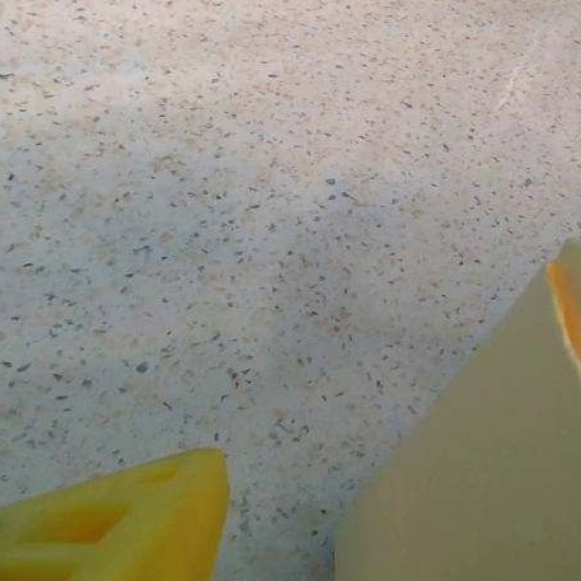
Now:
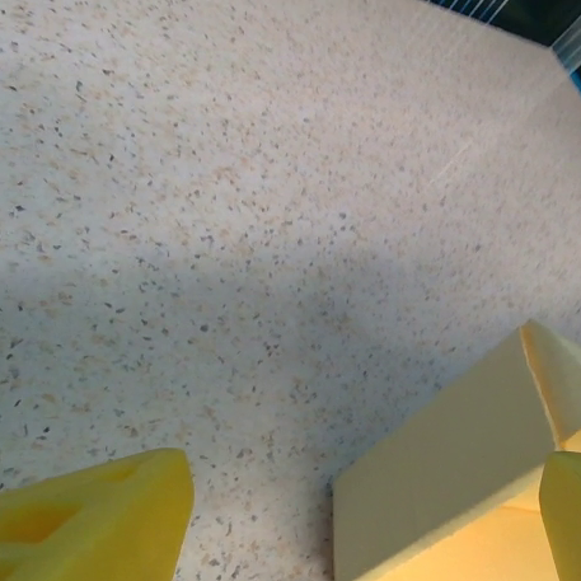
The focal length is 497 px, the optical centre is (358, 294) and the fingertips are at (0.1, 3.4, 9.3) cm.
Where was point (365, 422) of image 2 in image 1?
[385, 452]
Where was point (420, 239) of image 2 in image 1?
[443, 189]
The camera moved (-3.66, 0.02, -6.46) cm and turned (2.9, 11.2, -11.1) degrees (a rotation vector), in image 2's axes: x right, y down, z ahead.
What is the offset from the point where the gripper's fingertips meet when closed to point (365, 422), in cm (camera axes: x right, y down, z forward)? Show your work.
In image 1: (385, 452)
Lens distortion: small
With the camera's turn undone = (385, 452) rotated by (-2.9, -11.2, 11.1) degrees = (253, 475)
Parallax in x = 253 - 365 = -112 px
Pixels from centre = 253 - 358 = -105 px
Depth = (focal length * move right - pixels from centre * move ahead) / parallax = (497 * (-3.66) - (-105) * (-6.46)) / (-112) = (-1819.02 - 678.3) / (-112) = -2497.32 / (-112) = 22.3 cm
Right of the camera = (x - centre x) * depth / focal length = (365 - 358) * 22.3 / 497 = 0.3 cm
Down from the camera = (y - centre y) * depth / focal length = (422 - 294) * 22.3 / 497 = 5.7 cm
From the fingertips = (right, down, depth) - fingertips = (0.3, 5.7, 22.3) - (0.1, 3.4, 9.3) = (0.2, 2.3, 13.0) cm
If I closed now, would that point be between the fingertips? no
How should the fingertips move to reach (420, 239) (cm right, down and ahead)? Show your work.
In image 1: (443, 189)
Lens distortion: small
With the camera's turn undone = (443, 189) rotated by (-2.9, -11.2, 11.1) degrees = (361, 225)
Parallax in x = 361 - 420 = -59 px
Pixels from centre = 361 - 358 = 3 px
Depth = (focal length * move right - pixels from centre * move ahead) / parallax = (497 * (-3.66) - 3 * (-6.46)) / (-59) = (-1819.02 - (-19.38)) / (-59) = -1799.64 / (-59) = 30.5 cm
Right of the camera = (x - centre x) * depth / focal length = (420 - 358) * 30.5 / 497 = 3.8 cm
Down from the camera = (y - centre y) * depth / focal length = (239 - 294) * 30.5 / 497 = -3.4 cm
From the fingertips = (right, down, depth) - fingertips = (3.8, -3.4, 30.5) - (0.1, 3.4, 9.3) = (3.7, -6.8, 21.2) cm
If I closed now, would that point be between the fingertips? no
